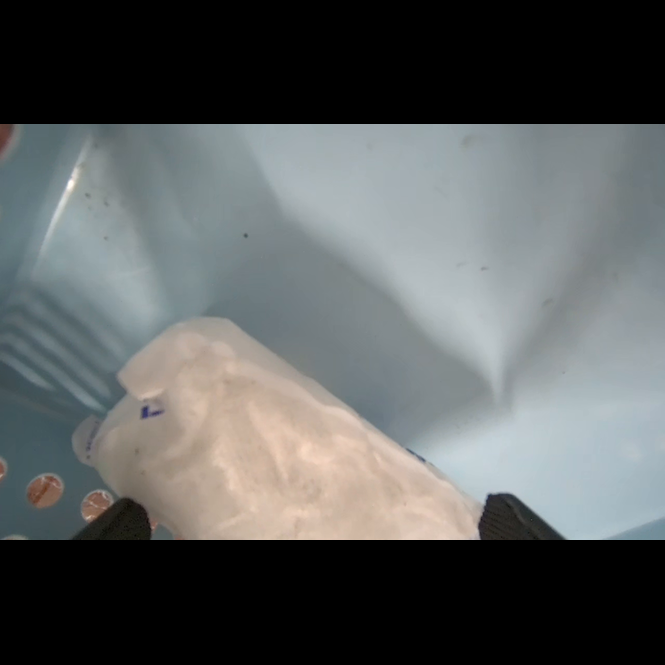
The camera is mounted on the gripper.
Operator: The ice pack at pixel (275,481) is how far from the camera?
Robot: 0.091 metres.
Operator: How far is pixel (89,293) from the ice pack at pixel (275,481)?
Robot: 0.064 metres.
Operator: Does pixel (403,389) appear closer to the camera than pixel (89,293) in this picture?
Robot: No.
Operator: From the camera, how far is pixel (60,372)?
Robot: 0.097 metres.
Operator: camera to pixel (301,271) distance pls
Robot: 0.083 metres.
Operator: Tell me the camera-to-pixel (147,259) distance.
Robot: 0.078 metres.
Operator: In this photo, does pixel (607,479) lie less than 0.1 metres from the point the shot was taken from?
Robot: No.
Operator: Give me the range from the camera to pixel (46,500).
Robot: 0.093 metres.
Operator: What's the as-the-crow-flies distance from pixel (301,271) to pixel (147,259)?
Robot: 0.036 metres.
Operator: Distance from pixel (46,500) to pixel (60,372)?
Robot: 0.032 metres.
